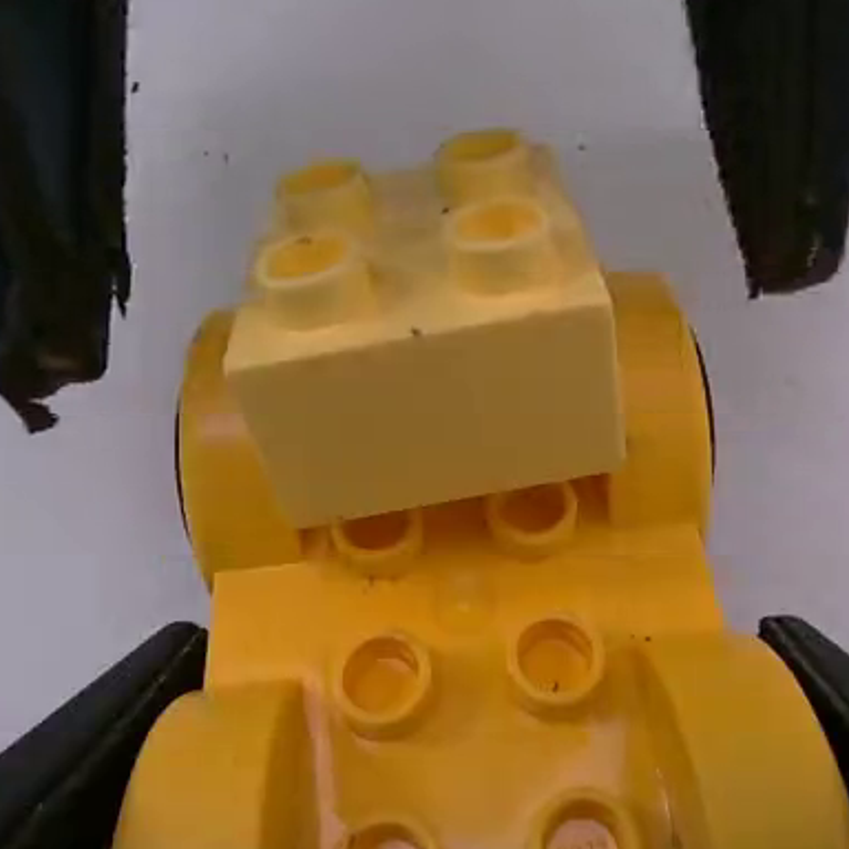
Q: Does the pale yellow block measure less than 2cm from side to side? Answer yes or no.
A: No.
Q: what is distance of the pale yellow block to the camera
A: 8.0cm.
